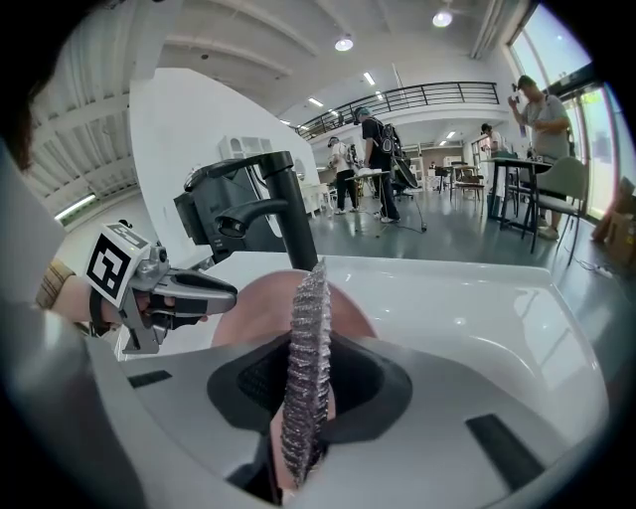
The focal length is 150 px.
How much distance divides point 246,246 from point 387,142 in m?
1.878

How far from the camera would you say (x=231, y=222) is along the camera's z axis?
120 millimetres

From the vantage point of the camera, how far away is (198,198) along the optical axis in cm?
103.9

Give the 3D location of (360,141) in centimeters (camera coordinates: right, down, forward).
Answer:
(151.6, -390.2, 421.2)

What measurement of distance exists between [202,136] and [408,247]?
3.132m

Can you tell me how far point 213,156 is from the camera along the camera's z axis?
179.5 cm

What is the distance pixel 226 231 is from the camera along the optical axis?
0.401 feet

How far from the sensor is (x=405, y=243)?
51.40 inches

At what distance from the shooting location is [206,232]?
116.4 centimetres

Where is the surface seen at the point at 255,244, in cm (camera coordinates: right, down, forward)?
(-49.4, -10.6, 118.8)

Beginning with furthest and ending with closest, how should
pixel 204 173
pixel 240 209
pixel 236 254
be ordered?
pixel 204 173 > pixel 236 254 > pixel 240 209

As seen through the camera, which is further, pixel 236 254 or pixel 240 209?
pixel 236 254

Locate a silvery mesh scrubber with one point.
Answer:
(307, 368)

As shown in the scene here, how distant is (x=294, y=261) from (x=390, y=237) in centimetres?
157.2

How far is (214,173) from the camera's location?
5.55 inches

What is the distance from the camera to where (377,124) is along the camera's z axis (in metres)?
1.364

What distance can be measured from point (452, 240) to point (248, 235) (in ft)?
6.042

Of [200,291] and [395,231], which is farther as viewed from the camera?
[395,231]
